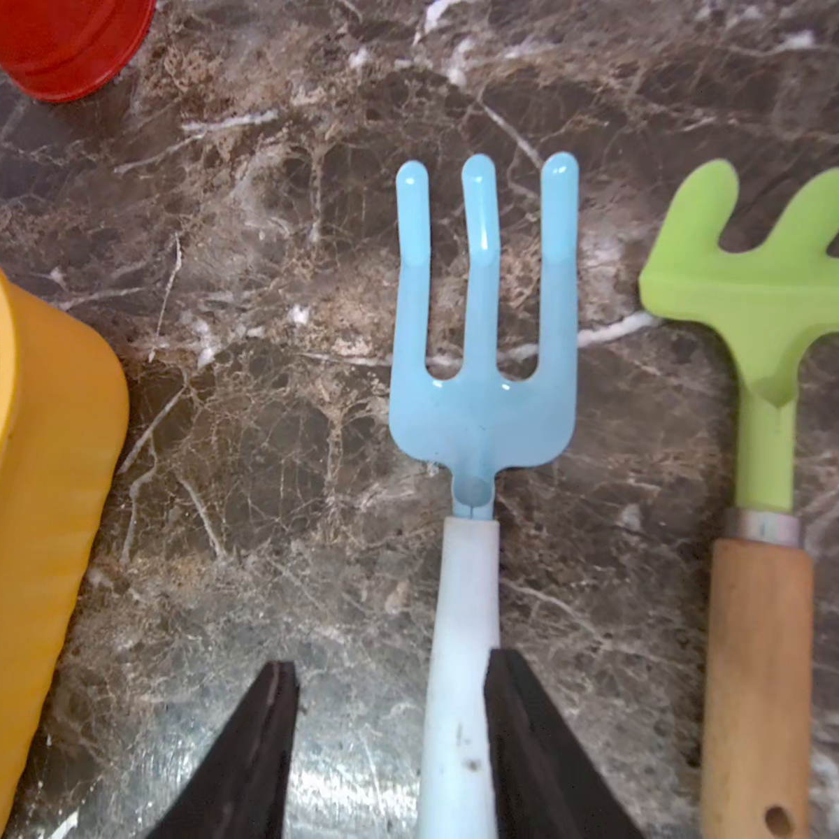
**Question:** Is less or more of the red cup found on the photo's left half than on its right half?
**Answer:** More.

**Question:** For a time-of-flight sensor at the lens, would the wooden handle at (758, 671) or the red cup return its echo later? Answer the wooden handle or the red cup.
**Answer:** The red cup.

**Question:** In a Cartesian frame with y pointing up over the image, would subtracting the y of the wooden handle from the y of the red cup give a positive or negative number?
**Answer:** Positive.

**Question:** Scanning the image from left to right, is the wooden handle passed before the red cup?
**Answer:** No.

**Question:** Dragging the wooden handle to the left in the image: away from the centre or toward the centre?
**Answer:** Toward the centre.

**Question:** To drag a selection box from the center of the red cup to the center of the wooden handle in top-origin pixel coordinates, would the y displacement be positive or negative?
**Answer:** Positive.

